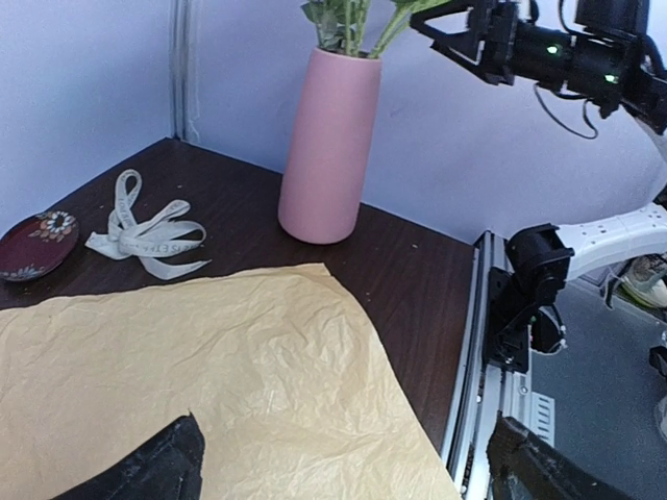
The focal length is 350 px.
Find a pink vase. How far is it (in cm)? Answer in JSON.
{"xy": [331, 134], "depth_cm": 39.4}
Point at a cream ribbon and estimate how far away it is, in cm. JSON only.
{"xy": [149, 240], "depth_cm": 44.2}
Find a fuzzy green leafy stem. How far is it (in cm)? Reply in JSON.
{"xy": [339, 20], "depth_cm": 33.5}
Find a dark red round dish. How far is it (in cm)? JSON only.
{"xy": [38, 244], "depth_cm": 39.5}
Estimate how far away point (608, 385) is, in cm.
41.1
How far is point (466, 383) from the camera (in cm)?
38.9
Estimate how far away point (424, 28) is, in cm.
26.8
